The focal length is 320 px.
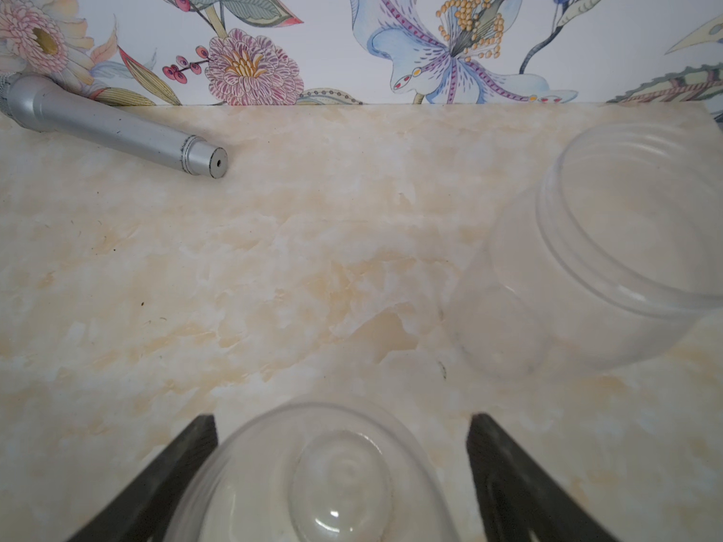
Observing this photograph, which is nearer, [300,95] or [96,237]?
[96,237]

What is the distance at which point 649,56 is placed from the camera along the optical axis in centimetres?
26.7

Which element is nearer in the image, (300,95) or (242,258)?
(242,258)

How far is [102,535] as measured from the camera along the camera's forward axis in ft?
0.185

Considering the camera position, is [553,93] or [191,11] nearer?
[191,11]

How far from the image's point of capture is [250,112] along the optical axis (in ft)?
0.992

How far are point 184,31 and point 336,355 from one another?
0.274 meters

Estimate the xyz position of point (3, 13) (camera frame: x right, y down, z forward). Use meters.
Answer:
(-0.299, -0.200, 0.236)

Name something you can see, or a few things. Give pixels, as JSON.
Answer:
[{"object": "empty jar", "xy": [329, 481]}]

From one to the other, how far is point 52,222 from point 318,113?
0.809 feet

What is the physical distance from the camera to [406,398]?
7.76 inches

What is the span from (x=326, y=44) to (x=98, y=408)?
0.975 feet

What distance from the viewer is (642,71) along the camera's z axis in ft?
0.911

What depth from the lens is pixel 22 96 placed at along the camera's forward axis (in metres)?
0.255

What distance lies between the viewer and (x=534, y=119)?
0.967 feet

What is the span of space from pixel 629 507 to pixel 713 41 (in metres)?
0.319

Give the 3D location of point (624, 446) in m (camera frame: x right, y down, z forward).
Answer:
(0.143, 0.089, 0.189)

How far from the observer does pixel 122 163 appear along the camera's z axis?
0.276 metres
